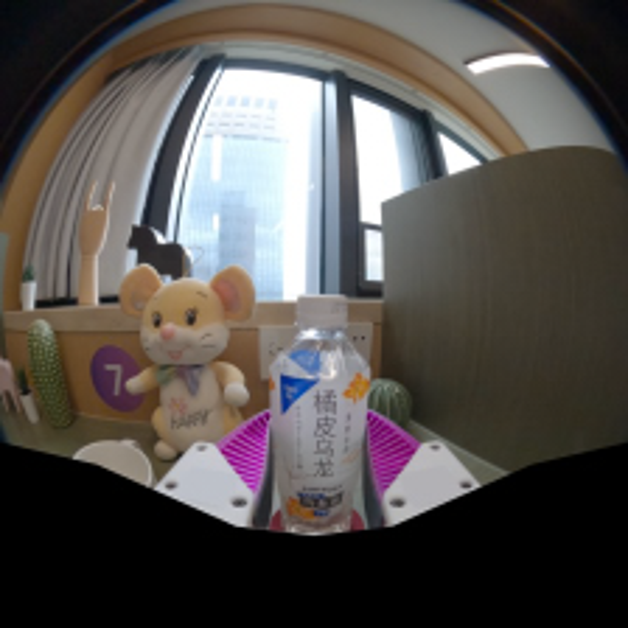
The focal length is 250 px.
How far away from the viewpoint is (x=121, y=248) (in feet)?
1.740

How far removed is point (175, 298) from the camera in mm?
258

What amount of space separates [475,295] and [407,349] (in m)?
0.159

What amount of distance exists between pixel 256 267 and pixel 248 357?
0.682 metres

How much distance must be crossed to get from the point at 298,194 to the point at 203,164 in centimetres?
46.7

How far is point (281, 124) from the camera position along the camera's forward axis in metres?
0.959

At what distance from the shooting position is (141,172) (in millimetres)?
540

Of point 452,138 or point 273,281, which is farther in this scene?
point 452,138

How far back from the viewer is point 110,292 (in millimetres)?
516

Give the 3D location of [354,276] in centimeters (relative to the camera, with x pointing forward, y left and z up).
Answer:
(101.6, -16.8, 15.5)

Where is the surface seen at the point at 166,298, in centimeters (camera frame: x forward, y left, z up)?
(25.7, 17.8, 1.8)

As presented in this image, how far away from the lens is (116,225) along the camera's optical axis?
51.1 cm

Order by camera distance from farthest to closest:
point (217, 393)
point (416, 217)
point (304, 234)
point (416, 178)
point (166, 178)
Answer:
point (416, 178) > point (304, 234) > point (166, 178) > point (416, 217) > point (217, 393)

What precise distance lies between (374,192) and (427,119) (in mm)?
1006

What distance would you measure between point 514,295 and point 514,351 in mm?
65

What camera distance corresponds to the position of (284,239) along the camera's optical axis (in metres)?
1.030

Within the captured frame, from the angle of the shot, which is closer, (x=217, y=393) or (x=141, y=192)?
(x=217, y=393)

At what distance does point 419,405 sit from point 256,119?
1.321 m

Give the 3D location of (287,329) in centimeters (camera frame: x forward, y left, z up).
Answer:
(38.5, 4.3, -2.6)

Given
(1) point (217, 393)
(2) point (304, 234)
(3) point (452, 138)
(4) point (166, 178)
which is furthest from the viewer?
(3) point (452, 138)

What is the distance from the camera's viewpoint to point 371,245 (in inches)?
42.50

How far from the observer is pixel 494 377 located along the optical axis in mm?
234
